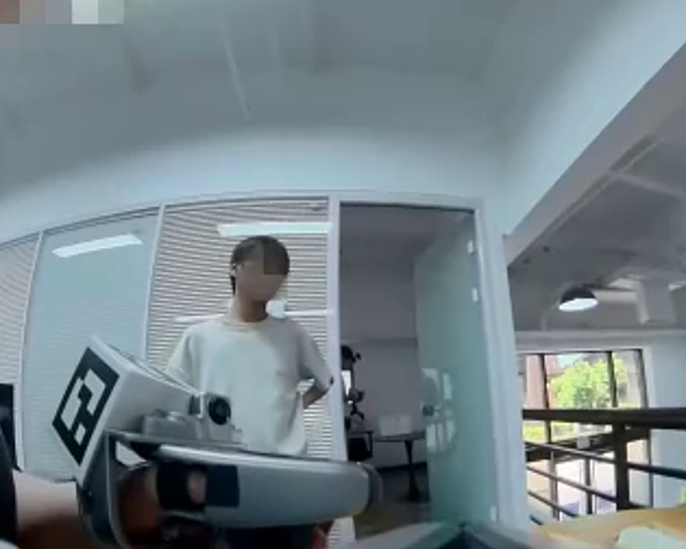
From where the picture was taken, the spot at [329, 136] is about 223 cm away.
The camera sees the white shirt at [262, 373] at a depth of 102 cm.
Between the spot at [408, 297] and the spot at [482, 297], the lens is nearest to the spot at [482, 297].
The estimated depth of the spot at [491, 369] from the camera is 165 cm.
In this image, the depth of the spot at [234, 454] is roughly 14 cm.
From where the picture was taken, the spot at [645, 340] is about 402 cm away.
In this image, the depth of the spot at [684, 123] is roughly 194 cm.
